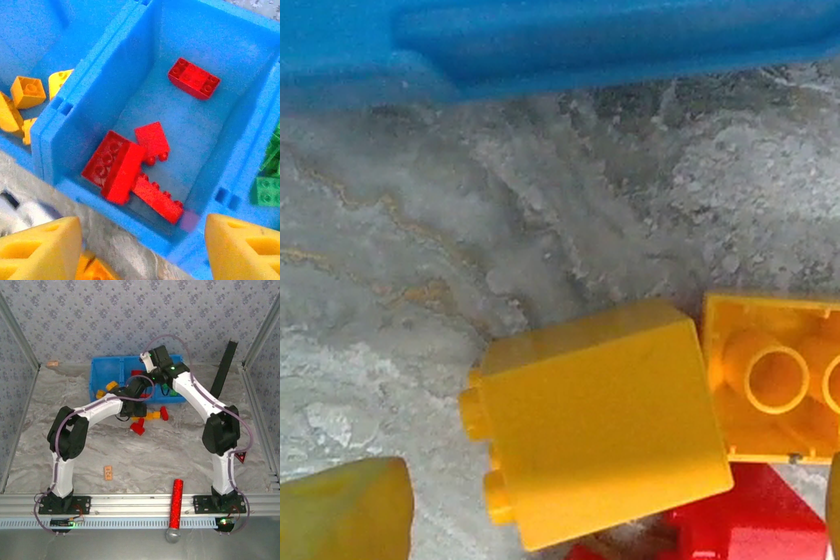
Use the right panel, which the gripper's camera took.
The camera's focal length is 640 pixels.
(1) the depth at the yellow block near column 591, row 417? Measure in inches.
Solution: Around 4.3 inches.
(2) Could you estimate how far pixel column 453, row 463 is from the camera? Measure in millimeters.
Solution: Looks like 141 millimeters.
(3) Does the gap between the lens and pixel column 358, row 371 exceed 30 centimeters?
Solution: Nope.
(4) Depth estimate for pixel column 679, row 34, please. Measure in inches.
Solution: Pixel column 679, row 34 sits about 3.7 inches away.
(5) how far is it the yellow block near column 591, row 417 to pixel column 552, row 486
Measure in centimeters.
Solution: I'd say 1.3 centimeters.
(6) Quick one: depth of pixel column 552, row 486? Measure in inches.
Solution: Estimated at 4.3 inches.
